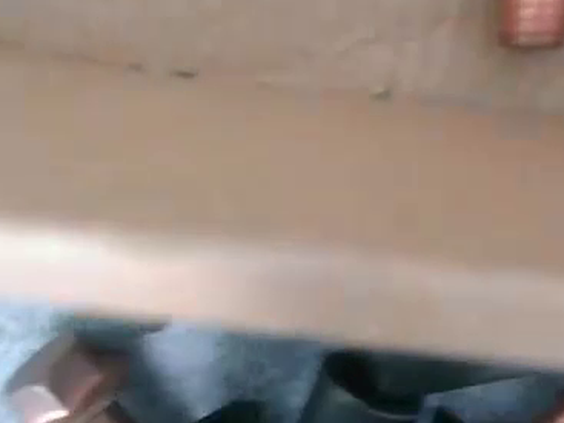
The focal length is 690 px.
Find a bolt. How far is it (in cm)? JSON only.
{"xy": [60, 393], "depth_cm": 9.8}
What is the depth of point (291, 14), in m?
0.087
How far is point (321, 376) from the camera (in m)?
0.101
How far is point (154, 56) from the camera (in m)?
0.090
